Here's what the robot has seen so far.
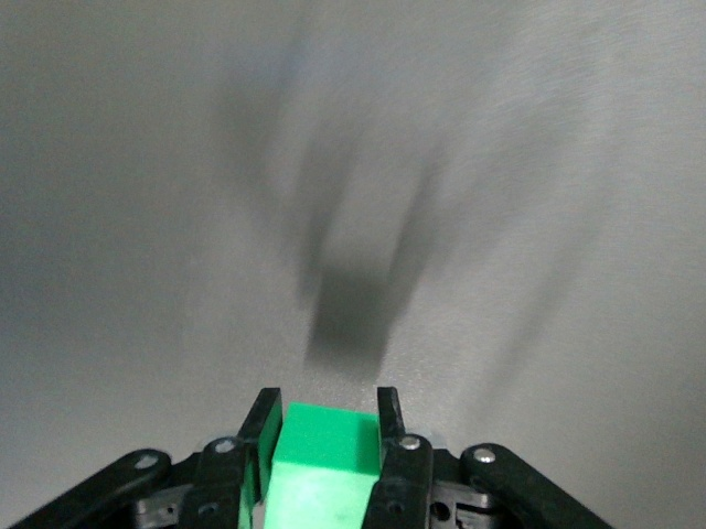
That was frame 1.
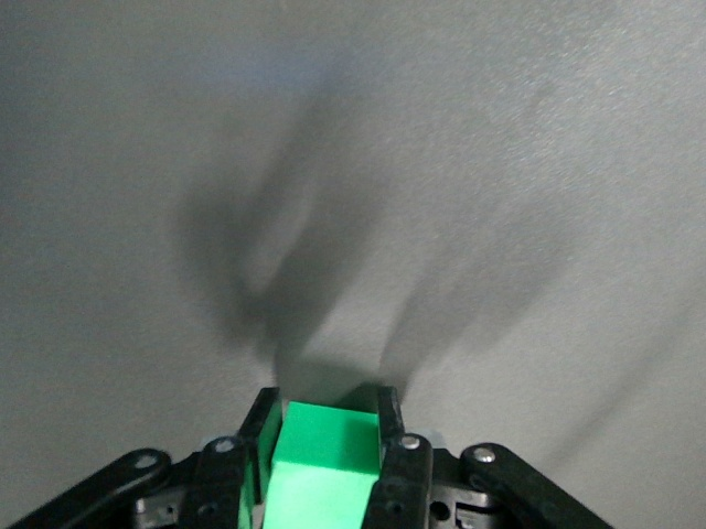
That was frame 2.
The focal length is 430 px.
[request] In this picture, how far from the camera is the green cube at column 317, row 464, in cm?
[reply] Approximately 13 centimeters
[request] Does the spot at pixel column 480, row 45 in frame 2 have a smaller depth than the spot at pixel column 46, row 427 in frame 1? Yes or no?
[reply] Yes
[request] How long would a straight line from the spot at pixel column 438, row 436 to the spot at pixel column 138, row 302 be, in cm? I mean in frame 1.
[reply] Approximately 15 centimeters
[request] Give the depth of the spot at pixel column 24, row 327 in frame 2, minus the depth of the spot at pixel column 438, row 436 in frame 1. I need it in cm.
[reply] -3 centimeters
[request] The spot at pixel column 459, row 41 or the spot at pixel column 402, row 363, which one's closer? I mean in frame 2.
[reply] The spot at pixel column 459, row 41
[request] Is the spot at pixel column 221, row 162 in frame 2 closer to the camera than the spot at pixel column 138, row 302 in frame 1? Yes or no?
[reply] Yes
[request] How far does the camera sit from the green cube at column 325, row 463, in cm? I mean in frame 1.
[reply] Approximately 13 centimeters
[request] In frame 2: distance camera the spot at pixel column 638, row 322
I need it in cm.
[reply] Approximately 15 centimeters
